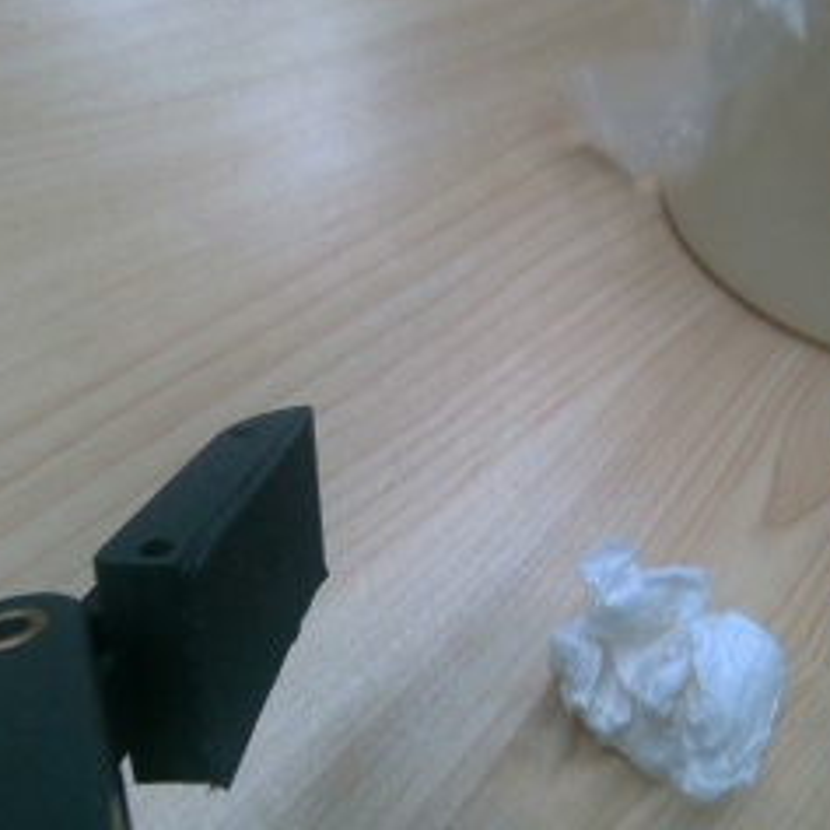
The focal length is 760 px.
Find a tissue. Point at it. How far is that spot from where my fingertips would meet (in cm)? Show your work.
Where the fingertips would meet: at (569, 460), depth ~ 11.4 cm
Tissue: at (667, 667), depth ~ 12.3 cm
Ahead = object depth - fingertip depth = 12.3 - 11.4 = 0.9 cm
Right of the fingertips ~ 1.7 cm
Down from the fingertips ~ 3.4 cm
Distance = sqrt(ahead**2 + right**2 + down**2) = sqrt(0.9**2 + 1.7**2 + 3.4**2) = 3.9 cm
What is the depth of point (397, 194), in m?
0.229
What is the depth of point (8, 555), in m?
0.152
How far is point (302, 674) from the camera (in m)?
0.145
